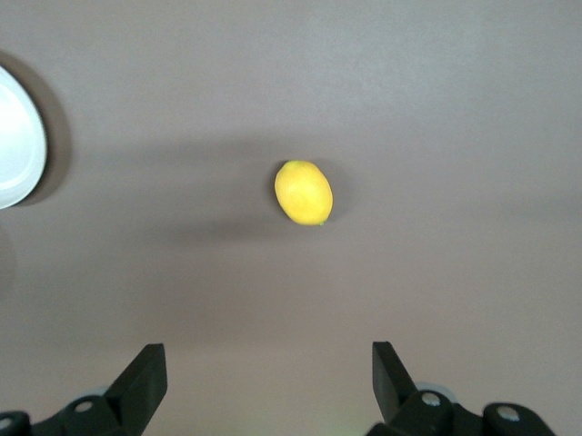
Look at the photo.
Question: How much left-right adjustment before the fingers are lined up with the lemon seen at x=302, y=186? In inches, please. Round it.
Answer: 1 to the right

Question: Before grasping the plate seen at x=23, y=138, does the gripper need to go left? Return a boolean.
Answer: true

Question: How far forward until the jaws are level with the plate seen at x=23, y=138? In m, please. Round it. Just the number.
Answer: 0.28

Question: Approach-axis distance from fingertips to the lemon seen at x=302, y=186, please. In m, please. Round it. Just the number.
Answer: 0.25

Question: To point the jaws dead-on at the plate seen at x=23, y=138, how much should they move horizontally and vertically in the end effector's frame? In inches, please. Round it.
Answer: 13 to the left, 5 up

